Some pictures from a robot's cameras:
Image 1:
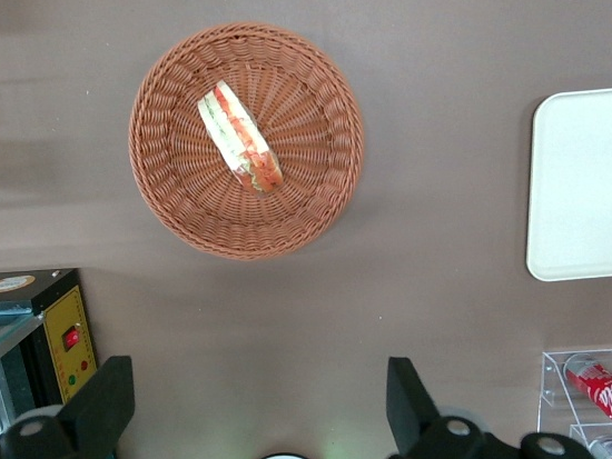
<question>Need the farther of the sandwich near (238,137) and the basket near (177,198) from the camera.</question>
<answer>The basket.</answer>
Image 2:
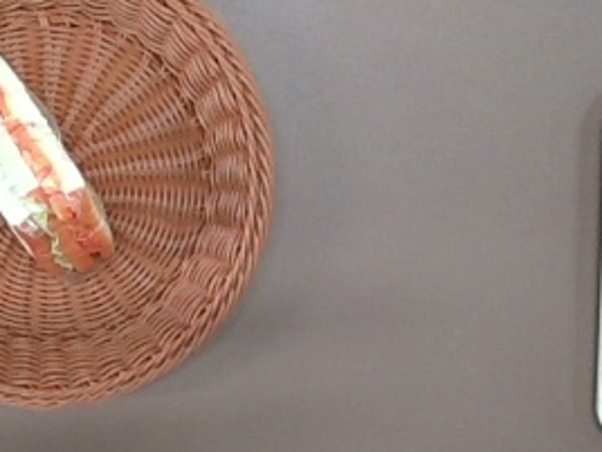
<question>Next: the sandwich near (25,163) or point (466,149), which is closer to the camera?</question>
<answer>The sandwich near (25,163).</answer>
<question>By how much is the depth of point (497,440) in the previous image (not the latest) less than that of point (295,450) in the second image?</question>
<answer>21.1 inches.</answer>
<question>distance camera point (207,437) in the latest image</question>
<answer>24.8 inches.</answer>
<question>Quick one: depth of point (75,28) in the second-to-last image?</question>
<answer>21.7 inches.</answer>
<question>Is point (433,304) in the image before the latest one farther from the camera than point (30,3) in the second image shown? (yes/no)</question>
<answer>Yes.</answer>
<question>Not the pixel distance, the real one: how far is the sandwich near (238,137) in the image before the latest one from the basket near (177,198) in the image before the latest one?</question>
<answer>6.1 inches.</answer>
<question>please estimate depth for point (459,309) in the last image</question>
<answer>25.5 inches.</answer>
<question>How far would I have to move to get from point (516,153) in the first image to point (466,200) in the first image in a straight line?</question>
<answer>3.6 inches.</answer>
